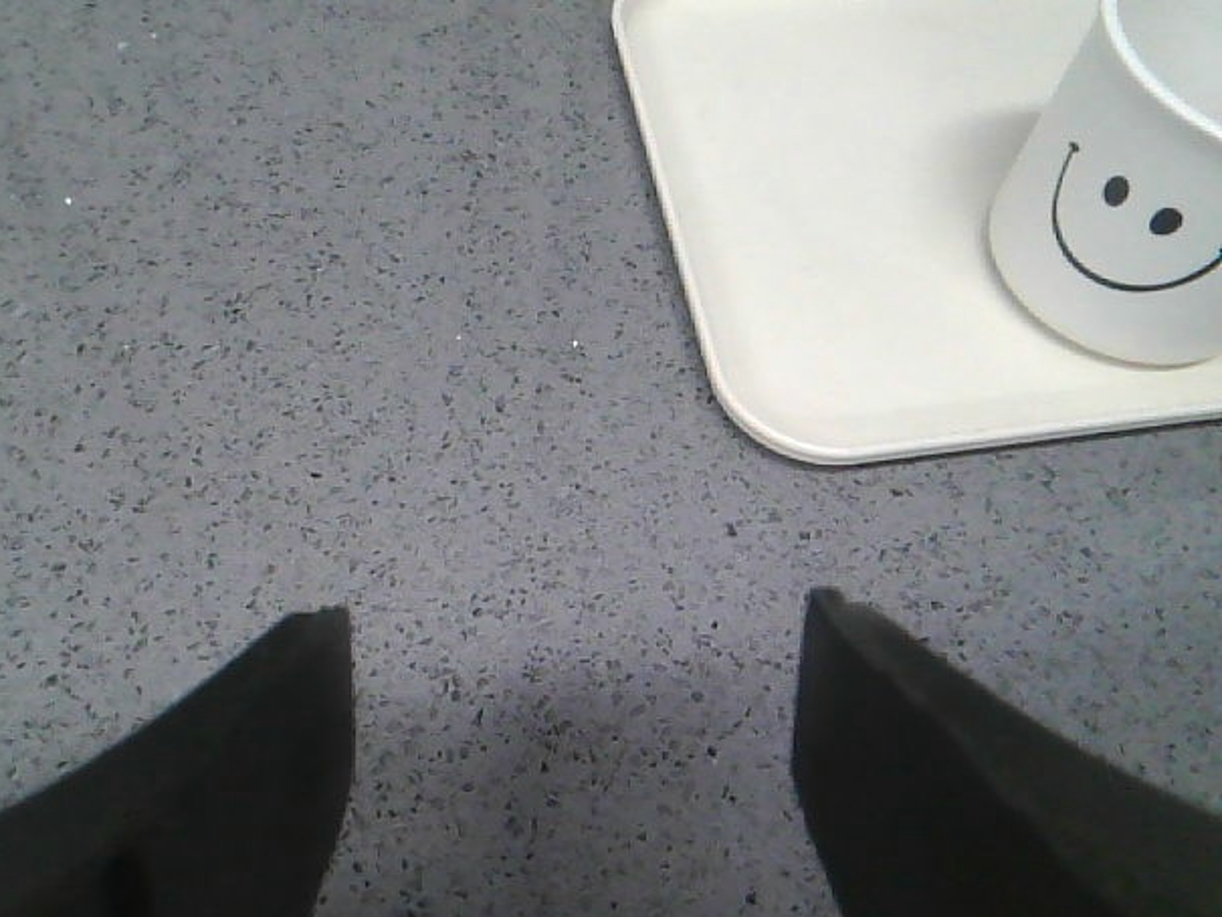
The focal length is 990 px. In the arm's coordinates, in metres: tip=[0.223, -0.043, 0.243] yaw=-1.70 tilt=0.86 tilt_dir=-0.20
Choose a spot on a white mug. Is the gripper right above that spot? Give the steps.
White mug: pixel (1107, 207)
Going straight down, the gripper lands at: (507, 855)
Offset right in the picture ≈ 0.150 m
Offset up in the picture ≈ 0.162 m
Picture right, in the arm's axes = (cos(yaw), sin(yaw)) = (cos(-1.70), sin(-1.70)) = (-0.129, -0.992)
Picture up, in the arm's axes = (-sin(yaw), cos(yaw)) = (0.992, -0.129)
Move = offset right × picture right + offset up × picture up = 0.150 × (-0.129, -0.992) + 0.162 × (0.992, -0.129) = (0.141, -0.170) m
Target = tip + move = (0.223, -0.043) + (0.141, -0.170) = (0.364, -0.213) m
Distance to move = √(0.141² + (-0.170)²) = 0.221 m
Lined up (within 0.02 m)? 0.221 ≥ 0.02, so no
